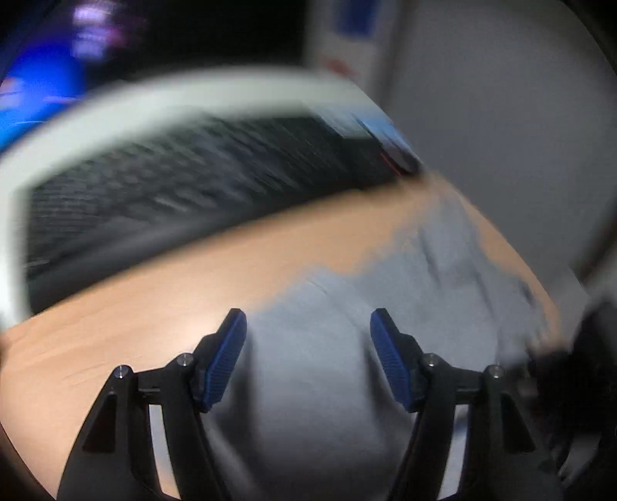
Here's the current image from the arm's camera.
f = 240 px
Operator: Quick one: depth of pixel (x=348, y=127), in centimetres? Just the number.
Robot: 32.7
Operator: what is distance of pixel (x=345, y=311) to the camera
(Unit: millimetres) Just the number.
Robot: 191
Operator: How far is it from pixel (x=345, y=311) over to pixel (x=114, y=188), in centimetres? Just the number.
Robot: 25.2
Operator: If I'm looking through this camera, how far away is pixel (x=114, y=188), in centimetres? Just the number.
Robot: 17.0
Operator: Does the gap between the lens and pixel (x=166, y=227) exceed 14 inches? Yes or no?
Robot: No.
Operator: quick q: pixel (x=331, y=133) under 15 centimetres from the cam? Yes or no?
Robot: No.
